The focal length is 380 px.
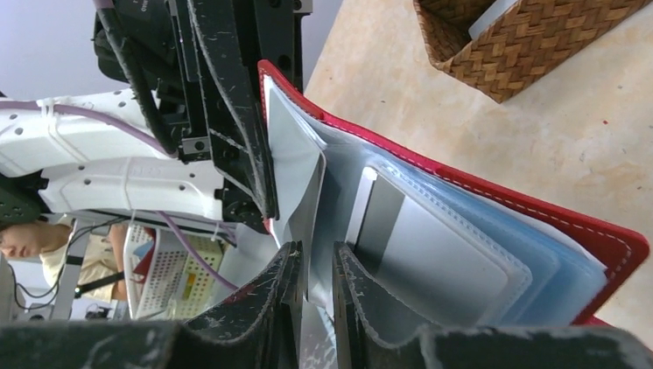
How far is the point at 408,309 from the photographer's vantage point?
8.2 cm

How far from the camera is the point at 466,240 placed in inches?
4.54

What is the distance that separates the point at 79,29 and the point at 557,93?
672 millimetres

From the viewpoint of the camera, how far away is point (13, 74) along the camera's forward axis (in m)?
0.599

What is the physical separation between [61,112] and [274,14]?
0.865 ft

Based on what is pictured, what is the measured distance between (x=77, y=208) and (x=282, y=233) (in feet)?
1.221

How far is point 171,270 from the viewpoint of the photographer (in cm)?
88.0

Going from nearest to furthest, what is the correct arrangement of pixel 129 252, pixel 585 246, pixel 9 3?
pixel 585 246
pixel 9 3
pixel 129 252

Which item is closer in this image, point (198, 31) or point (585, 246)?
point (585, 246)

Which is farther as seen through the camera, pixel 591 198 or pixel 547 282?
pixel 591 198

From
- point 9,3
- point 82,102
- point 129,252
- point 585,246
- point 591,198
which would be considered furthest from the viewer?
point 129,252

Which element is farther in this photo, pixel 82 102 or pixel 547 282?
pixel 82 102

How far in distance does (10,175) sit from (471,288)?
1.455 ft

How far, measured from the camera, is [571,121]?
272 millimetres

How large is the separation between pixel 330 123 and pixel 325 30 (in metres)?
0.631

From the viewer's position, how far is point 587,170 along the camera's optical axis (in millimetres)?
254

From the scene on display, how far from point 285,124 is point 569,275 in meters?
0.111

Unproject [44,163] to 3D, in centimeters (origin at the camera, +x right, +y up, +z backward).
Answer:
(-28.0, 2.0, -37.1)

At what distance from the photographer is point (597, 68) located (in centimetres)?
26.4

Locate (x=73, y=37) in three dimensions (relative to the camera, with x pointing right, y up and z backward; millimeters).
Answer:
(-404, 235, -604)

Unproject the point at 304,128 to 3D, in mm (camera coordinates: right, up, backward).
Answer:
(-9, 22, -147)

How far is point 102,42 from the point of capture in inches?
10.31

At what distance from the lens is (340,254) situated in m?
0.125
